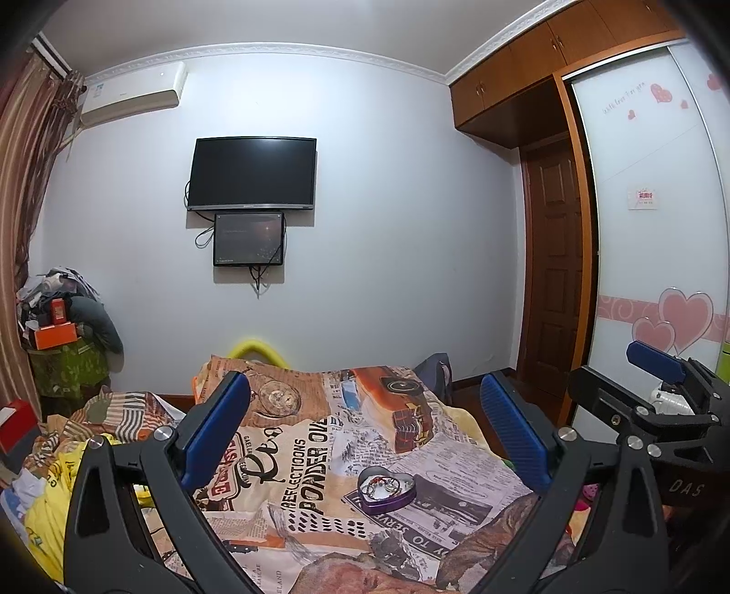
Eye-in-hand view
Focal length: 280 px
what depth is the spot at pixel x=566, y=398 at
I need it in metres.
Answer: Depth: 1.055 m.
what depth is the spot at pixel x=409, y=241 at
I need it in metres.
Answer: Depth: 1.778 m.
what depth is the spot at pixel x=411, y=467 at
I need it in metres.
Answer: Depth: 0.467 m.
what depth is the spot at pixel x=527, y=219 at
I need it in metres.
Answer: Depth: 2.000 m.
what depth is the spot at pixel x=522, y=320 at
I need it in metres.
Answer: Depth: 2.110 m.
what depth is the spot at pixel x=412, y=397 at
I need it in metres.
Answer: Depth: 0.851 m.
